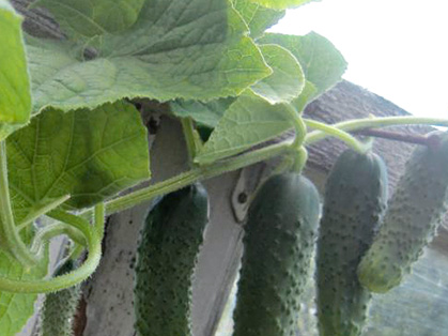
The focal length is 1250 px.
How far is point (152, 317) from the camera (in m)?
0.60
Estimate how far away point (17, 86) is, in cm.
37.9
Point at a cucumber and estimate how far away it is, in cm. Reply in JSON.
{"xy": [273, 276], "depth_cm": 59.7}
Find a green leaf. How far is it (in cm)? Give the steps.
Position in the image: (76, 156)
Edge pixels: (10, 177), (145, 135)
Size in the image = √((145 - 10)² + (177 - 135)²) = 141 px
True size ≈ 6.2 cm
Distance from the camera = focal length × true size / size in the image = 1250 × 6.2 / 141 = 55.0 cm
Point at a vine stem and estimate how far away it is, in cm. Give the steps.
Position in the image: (256, 157)
Edge pixels: (82, 215), (445, 119)
Size in the image = √((445 - 82)² + (215 - 119)²) = 375 px
True size ≈ 18.7 cm
Distance from the camera = focal length × true size / size in the image = 1250 × 18.7 / 375 = 62.3 cm
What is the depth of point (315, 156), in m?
0.71
